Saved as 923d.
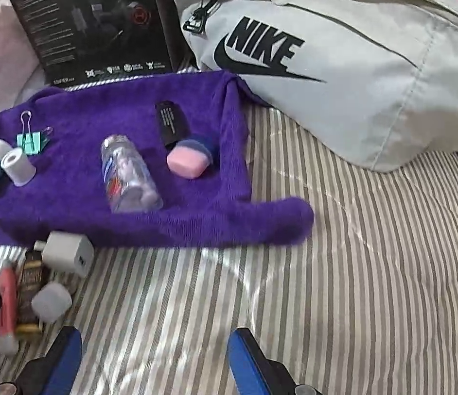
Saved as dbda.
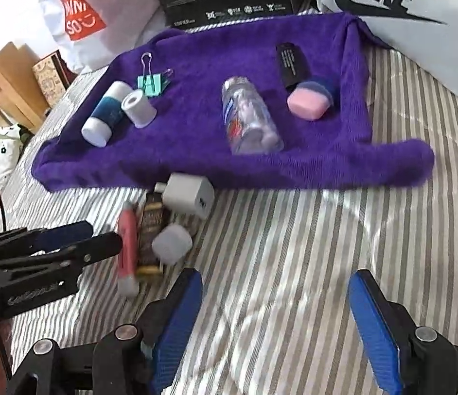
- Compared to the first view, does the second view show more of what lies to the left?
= yes
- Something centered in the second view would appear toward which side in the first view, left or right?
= left
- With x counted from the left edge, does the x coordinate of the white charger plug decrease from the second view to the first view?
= yes
